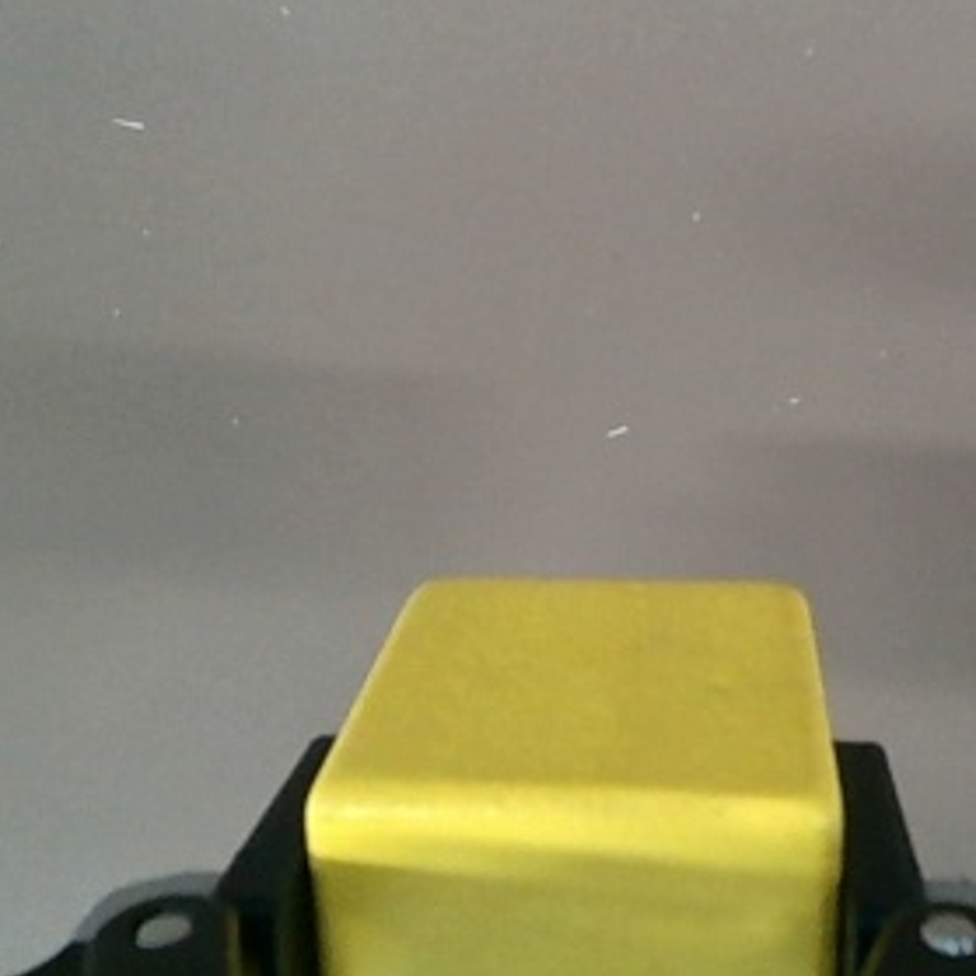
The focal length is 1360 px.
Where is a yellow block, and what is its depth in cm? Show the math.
Pixel: (582, 830)
Opposite edges: (313, 867), (841, 867)
Size in pixels = 841 - 313 = 528 px
Physical size ≈ 4.9 cm
Depth = focal length × physical size / size in pixels = 1360 × 4.9 / 528 = 12.6 cm
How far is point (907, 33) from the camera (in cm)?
27.1
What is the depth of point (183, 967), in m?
0.110
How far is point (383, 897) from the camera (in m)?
0.124
